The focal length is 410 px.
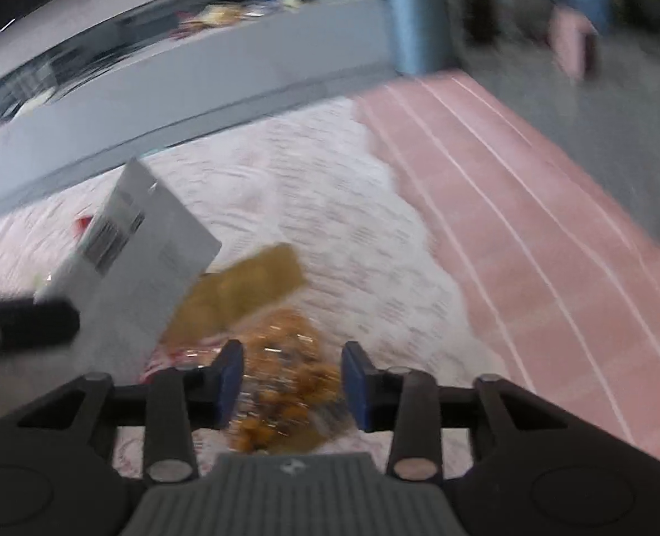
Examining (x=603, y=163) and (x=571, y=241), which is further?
(x=603, y=163)

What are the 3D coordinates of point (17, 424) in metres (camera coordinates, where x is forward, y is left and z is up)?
(0.057, 0.057, -0.030)

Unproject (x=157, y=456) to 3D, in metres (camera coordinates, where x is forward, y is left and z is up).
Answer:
(0.059, 0.027, -0.031)

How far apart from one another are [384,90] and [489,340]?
0.324m

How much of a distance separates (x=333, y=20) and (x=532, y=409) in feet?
5.222

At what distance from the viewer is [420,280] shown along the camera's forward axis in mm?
246

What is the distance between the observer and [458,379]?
0.654 ft

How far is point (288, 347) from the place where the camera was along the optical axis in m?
0.205

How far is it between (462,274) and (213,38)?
1.453m

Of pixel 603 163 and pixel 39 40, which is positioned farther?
pixel 39 40

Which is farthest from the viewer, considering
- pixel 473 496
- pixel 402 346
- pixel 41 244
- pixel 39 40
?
pixel 39 40

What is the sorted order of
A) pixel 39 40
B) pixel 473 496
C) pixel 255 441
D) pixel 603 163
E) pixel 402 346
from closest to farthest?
pixel 473 496, pixel 255 441, pixel 402 346, pixel 603 163, pixel 39 40

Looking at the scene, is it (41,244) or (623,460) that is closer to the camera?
(623,460)

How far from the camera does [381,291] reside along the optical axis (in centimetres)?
24.4

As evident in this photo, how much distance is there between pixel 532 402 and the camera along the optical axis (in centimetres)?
7.8

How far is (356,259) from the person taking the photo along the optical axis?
26.5 centimetres

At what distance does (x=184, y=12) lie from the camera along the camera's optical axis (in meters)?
1.445

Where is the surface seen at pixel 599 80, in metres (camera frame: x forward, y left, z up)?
(1.229, -1.050, 0.692)

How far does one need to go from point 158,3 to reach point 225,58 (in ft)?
1.505

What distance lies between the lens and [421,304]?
0.766ft

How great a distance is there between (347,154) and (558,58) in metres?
1.456

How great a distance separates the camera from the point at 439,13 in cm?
121.1

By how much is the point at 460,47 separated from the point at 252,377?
180.8 centimetres
